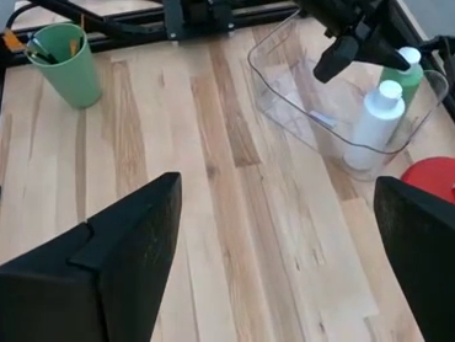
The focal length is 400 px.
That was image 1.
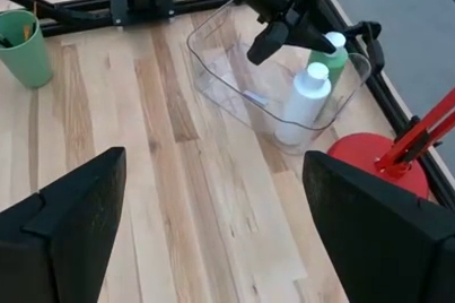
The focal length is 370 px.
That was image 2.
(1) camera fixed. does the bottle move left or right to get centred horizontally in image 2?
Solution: left
